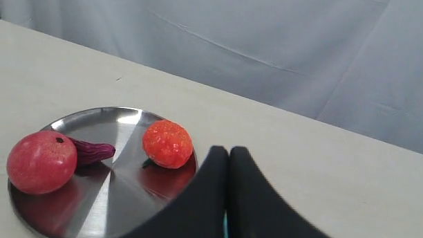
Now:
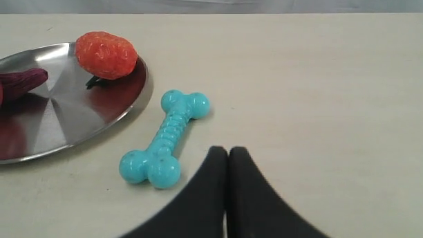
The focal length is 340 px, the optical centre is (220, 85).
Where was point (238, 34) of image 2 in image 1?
[282, 139]
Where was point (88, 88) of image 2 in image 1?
[145, 167]
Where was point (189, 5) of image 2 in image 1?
[239, 58]
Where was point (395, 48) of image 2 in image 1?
[421, 205]
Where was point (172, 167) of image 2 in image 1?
out of view
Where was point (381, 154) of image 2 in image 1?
out of view
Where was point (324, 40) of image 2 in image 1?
[359, 172]
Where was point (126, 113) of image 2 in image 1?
hidden
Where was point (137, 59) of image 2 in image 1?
[191, 150]
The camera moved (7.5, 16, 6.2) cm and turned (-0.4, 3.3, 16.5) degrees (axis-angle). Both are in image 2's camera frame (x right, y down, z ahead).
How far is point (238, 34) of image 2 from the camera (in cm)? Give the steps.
In image 1: (282, 139)
Lens distortion: small
With the camera's turn undone = (282, 139) rotated by (0.4, -3.3, -16.5) degrees = (274, 119)
Shift in y = 119 - 34 = 85 px
Pixels from centre = 119 - 85 = 34 px
Depth = (focal length * move down - pixels from centre * move ahead) / shift = (340 * 16 - 34 * 6.2) / 85 = (5440 - 210.8) / 85 = 5229.2 / 85 = 61.5 cm
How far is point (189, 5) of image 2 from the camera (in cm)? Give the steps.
In image 1: (239, 58)
Lens distortion: small
With the camera's turn undone = (239, 58) rotated by (0.4, -3.3, -16.5) degrees = (211, 54)
Shift in y = 54 - 5 = 49 px
Pixels from centre = 54 - 85 = -31 px
Depth = (focal length * move down - pixels from centre * move ahead) / shift = (340 * 16 - (-31) * 6.2) / 49 = (5440 - (-192.2)) / 49 = 5632.2 / 49 = 114.9 cm
